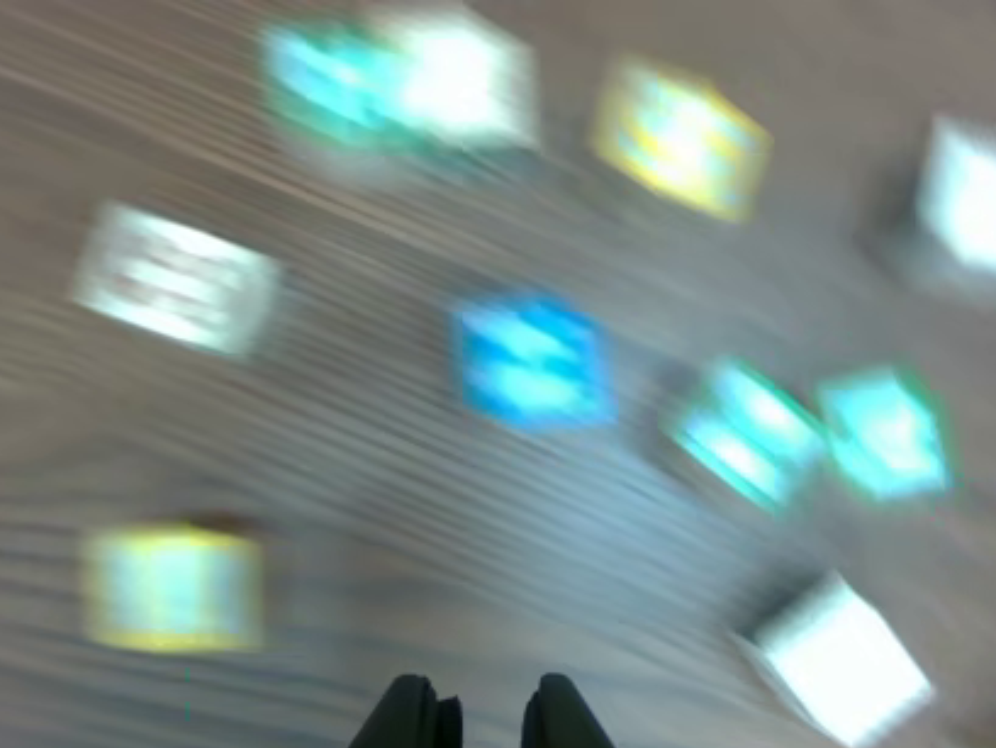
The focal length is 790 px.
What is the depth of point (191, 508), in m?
0.24
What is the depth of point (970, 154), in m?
0.22
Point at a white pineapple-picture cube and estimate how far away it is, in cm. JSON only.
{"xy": [829, 654], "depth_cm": 21.1}
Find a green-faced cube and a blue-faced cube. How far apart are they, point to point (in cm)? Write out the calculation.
Green-faced cube: at (746, 430), depth ≈ 21.4 cm
Blue-faced cube: at (524, 342), depth ≈ 21.3 cm
Offset in the image plane ≈ 6.4 cm
Depth offset = 21.4 - 21.3 = 0.1 cm
Straight-line distance = √(offset in the image plane² + depth offset²) = √(6.4² + 0.1²) = 6.4 cm
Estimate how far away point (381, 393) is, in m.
0.24
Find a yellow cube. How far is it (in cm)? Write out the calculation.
Pixel: (174, 573)
Opposite edges: (174, 525), (174, 651)
Size in the image = 651 - 525 = 126 px
Actual size ≈ 3.3 cm
Distance = focal length × actual size / size in the image = 790 × 3.3 / 126 = 20.7 cm
